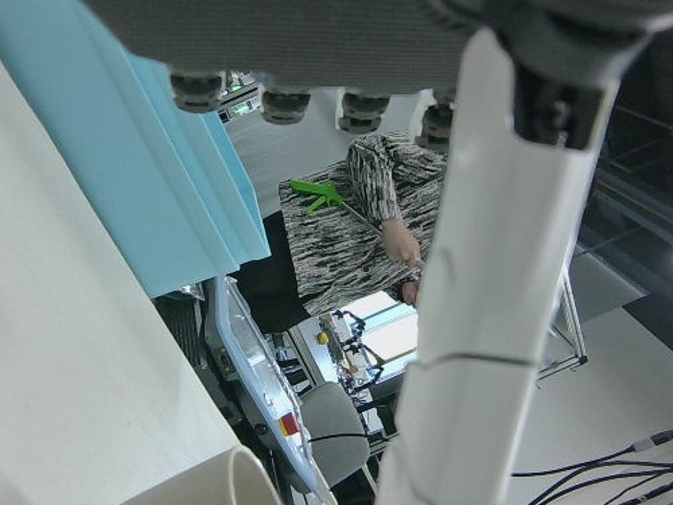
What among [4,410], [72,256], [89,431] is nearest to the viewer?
[4,410]

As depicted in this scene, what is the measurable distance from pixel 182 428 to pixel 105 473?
158 mm

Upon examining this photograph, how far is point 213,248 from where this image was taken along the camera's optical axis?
0.56 metres

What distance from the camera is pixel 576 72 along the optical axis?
0.234 feet

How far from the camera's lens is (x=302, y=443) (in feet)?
2.96

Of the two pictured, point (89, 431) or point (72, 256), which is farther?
point (72, 256)

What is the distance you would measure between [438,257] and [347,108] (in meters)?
0.07

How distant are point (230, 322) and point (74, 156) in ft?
1.24

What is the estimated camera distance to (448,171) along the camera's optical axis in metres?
0.08

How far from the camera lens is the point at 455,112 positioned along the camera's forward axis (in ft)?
0.27

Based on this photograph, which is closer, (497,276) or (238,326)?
(497,276)

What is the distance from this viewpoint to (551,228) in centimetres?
7.9

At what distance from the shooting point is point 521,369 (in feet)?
0.28

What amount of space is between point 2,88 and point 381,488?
1.500 feet

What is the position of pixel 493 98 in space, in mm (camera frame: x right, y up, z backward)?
(19, 19, -76)

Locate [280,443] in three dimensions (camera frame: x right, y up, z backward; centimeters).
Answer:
(-7.3, -25.1, -81.8)

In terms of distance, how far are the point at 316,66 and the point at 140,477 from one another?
0.38m

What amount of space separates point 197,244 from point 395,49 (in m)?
0.49

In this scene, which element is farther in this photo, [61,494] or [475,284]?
[61,494]

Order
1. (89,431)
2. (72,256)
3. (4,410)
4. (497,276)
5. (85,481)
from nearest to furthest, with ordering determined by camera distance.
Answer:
(497,276), (4,410), (85,481), (89,431), (72,256)

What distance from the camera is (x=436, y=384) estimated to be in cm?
8.7

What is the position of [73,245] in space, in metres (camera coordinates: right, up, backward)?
(-0.196, 0.005, -0.455)

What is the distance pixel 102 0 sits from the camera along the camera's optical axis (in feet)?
0.26
